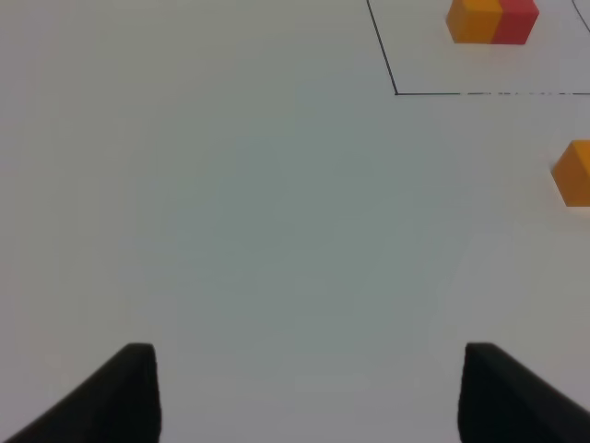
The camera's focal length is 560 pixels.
Figure out whether the loose orange cube near (x=575, y=173) lies left or right of the hand.
=> right
I need the offset from my fingertips to the template near (x=438, y=69) along my own left/right, up/down and forward/back axes. Roughly is fine.
=> right 114 mm, up 11 mm and forward 380 mm
What distance along the pointing axis separates the jaws from the loose orange cube near (x=575, y=173)? Roughly is fine.
=> 258 mm
